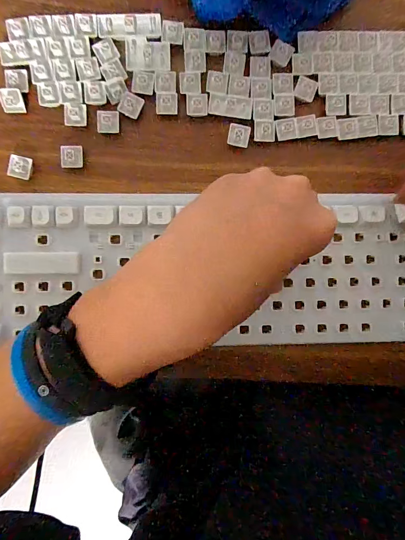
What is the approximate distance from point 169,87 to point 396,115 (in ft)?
0.648

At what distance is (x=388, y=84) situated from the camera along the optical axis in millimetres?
277

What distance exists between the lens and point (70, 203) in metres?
0.261

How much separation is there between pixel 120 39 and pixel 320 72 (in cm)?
16.9

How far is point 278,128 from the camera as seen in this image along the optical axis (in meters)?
0.270

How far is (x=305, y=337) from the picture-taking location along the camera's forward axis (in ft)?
0.888

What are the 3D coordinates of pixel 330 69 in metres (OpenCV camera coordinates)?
(0.109, -0.170, 0.272)

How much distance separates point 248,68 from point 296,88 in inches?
1.73

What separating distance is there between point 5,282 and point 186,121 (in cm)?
20.0

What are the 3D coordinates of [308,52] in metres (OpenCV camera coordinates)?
(0.090, -0.184, 0.271)

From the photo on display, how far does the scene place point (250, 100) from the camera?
0.269m

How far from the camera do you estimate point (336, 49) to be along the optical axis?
0.893 ft

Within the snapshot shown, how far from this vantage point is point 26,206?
0.259m

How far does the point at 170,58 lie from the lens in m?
0.266

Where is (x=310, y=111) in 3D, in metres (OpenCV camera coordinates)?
(0.092, -0.135, 0.274)

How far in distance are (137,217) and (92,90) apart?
0.110 meters

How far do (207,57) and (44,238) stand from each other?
0.202 m

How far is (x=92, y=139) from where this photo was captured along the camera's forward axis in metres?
0.266
